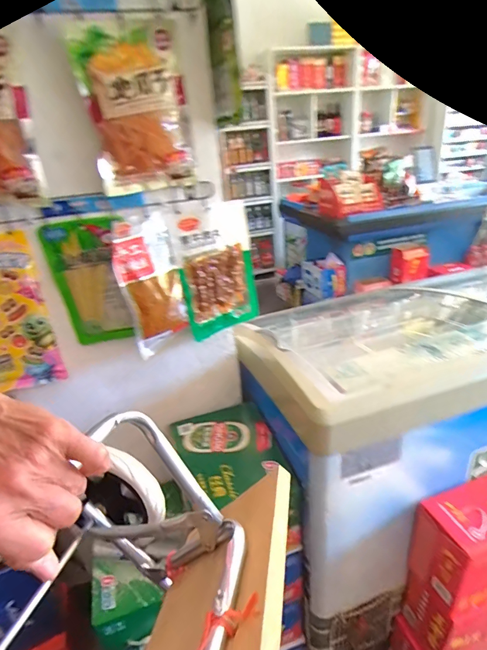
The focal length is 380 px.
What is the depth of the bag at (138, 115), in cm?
64.6
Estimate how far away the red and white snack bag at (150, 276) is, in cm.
74.0
